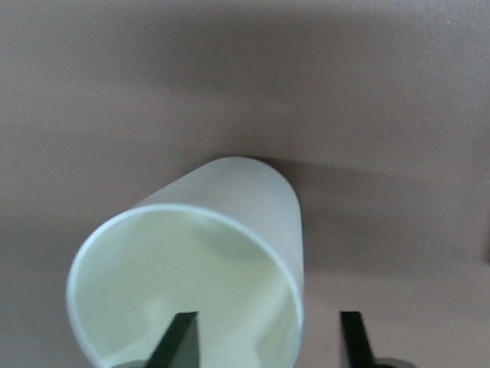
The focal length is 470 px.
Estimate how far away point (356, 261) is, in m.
0.216
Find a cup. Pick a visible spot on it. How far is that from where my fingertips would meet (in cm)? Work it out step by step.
Where the fingertips would meet: pixel (268, 333), depth ~ 16.4 cm
Cup: pixel (209, 246), depth ~ 21.3 cm
Ahead = object depth - fingertip depth = 21.3 - 16.4 = 4.9 cm
Right of the fingertips ~ -3.0 cm
Down from the fingertips ~ -2.2 cm
Straight-line distance = sqrt(ahead**2 + right**2 + down**2) = sqrt(4.9**2 + (-3.0)**2 + (-2.2)**2) = 6.2 cm
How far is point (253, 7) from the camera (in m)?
0.187
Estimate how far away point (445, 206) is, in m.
0.204
